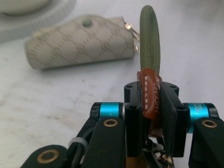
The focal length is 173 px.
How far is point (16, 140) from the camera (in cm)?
14.3
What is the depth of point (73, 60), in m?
0.18
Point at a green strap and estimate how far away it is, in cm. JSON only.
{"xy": [149, 37], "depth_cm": 13.3}
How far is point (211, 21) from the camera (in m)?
0.23
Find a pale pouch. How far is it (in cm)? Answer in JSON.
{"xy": [82, 40], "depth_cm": 17.1}
